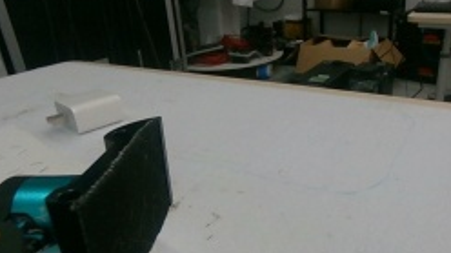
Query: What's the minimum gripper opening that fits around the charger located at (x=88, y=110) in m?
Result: Best guess: 0.04 m.
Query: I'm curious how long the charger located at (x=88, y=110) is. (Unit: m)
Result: Around 0.07 m long.
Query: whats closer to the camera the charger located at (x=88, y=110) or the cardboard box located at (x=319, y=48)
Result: The charger is nearer.
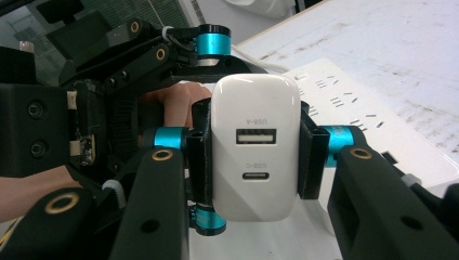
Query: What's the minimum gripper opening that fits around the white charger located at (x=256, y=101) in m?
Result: Best guess: 0.03 m.
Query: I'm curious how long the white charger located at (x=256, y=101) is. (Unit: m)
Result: Around 0.06 m long.
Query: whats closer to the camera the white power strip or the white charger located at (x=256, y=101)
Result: The white charger is nearer.
